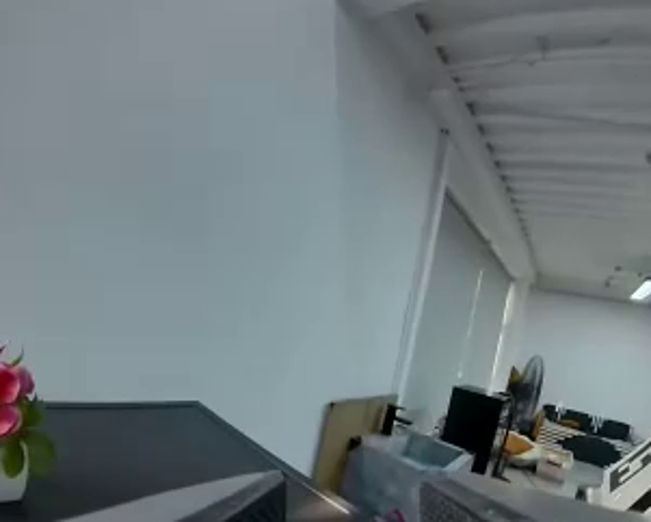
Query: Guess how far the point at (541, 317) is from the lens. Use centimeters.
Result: 484.4
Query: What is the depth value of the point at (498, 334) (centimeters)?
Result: 463.0
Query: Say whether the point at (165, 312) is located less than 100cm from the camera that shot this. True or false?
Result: true
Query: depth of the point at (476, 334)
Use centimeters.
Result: 368.8
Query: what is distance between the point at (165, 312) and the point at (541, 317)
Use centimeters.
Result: 581.0
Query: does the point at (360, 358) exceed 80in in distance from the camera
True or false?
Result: false
